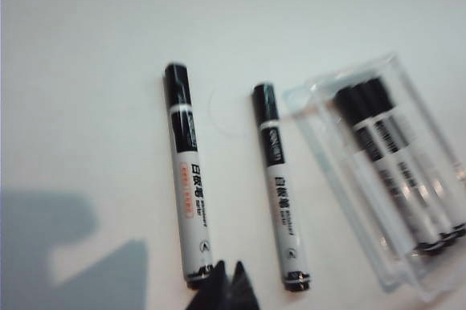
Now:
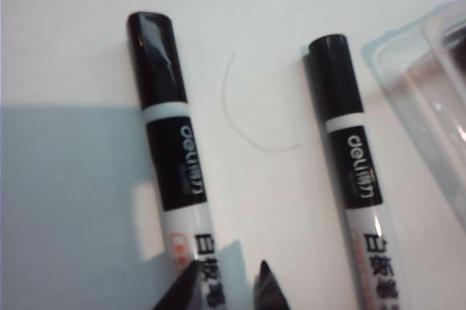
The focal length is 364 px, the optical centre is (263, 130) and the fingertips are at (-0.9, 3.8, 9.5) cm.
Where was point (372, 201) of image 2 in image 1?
[279, 161]
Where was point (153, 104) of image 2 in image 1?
[175, 104]
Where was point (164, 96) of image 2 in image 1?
[181, 101]
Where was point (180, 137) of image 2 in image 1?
[187, 120]
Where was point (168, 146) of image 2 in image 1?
[181, 124]
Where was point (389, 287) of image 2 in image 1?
[285, 201]
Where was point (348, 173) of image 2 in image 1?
[268, 148]
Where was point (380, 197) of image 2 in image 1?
[284, 160]
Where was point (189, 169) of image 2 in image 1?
[190, 135]
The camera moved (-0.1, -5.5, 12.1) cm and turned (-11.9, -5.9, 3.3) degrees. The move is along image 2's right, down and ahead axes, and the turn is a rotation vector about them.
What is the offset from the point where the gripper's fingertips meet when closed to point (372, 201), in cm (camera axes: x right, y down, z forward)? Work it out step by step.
Match in image 1: (279, 161)
Lens distortion: small
With the camera's turn undone = (279, 161) rotated by (11.9, 5.9, -3.3) degrees = (317, 83)
Parallax in y = 83 - 201 = -118 px
Pixels from centre = 83 - 130 = -47 px
Depth = (focal length · move down - pixels from centre · move ahead) / parallax = (364 · (-5.5) - (-47) · 12.1) / (-118) = (-2002 - (-568.7)) / (-118) = -1433.3 / (-118) = 12.1 cm
Right of the camera = (x - centre x) · depth / focal length = (372 - 263) · 12.1 / 364 = 3.6 cm
Down from the camera = (y - centre y) · depth / focal length = (201 - 130) · 12.1 / 364 = 2.4 cm
From the fingertips = (right, down, depth) - fingertips = (3.6, 2.4, 12.1) - (-0.9, 3.8, 9.5) = (4.5, -1.4, 2.6) cm
Between the fingers? no
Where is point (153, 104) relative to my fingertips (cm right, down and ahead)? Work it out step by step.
Match in image 1: (175, 104)
Lens distortion: small
With the camera's turn undone = (175, 104) rotated by (11.9, 5.9, -3.3) degrees = (208, 31)
Parallax in y = 31 - 104 = -73 px
Pixels from centre = 31 - 130 = -99 px
Depth = (focal length · move down - pixels from centre · move ahead) / parallax = (364 · (-5.5) - (-99) · 12.1) / (-73) = (-2002 - (-1197.9)) / (-73) = -804.1 / (-73) = 11.0 cm
Right of the camera = (x - centre x) · depth / focal length = (153 - 263) · 11.0 / 364 = -3.3 cm
Down from the camera = (y - centre y) · depth / focal length = (104 - 130) · 11.0 / 364 = -0.8 cm
From the fingertips = (right, down, depth) - fingertips = (-3.3, -0.8, 11.0) - (-0.9, 3.8, 9.5) = (-2.4, -4.6, 1.5) cm
Between the fingers? no
